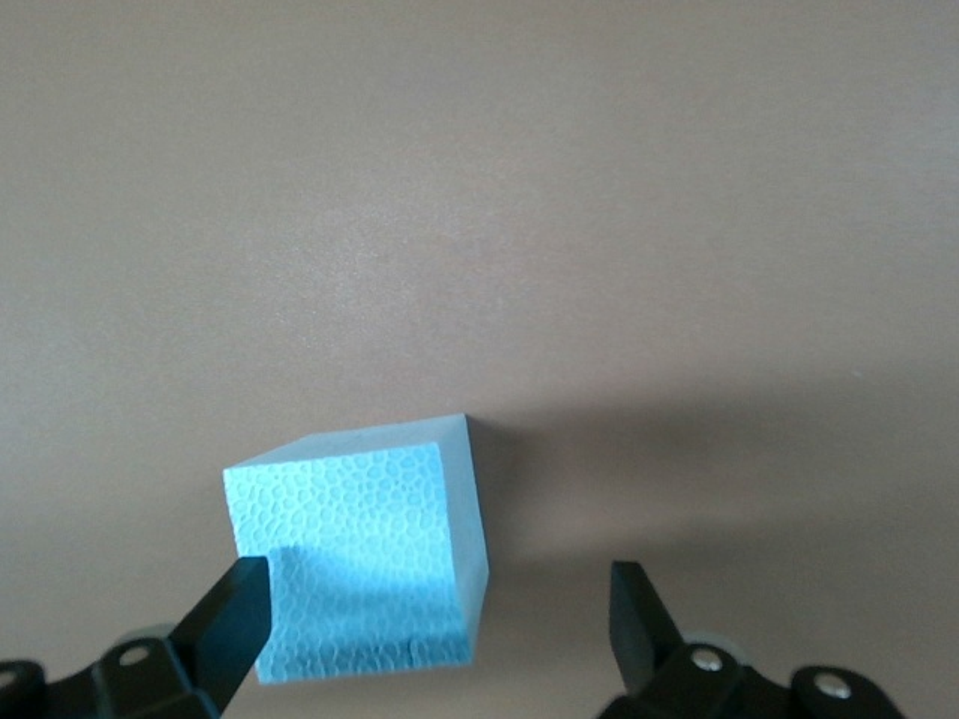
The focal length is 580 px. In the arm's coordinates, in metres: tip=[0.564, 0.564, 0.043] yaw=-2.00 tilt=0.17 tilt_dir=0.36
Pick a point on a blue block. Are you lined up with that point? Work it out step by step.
Blue block: at (361, 547)
Spot straight below the gripper: (445, 572)
Error right in the picture ≈ -0.017 m
Error up in the picture ≈ 0.013 m
Picture right, in the arm's axes = (cos(yaw), sin(yaw)) = (cos(-2.00), sin(-2.00)) = (-0.416, -0.909)
Picture up, in the arm's axes = (-sin(yaw), cos(yaw)) = (0.909, -0.416)
Move = error right × picture right + error up × picture up = -0.017 × (-0.416, -0.909) + 0.013 × (0.909, -0.416) = (0.019, 0.010) m
Target = tip + move = (0.564, 0.564) + (0.019, 0.010) = (0.583, 0.574) m
Distance to move = √(0.019² + 0.010²) = 0.021 m
Lined up (within 0.02 m)? 0.021 ≥ 0.02, so no
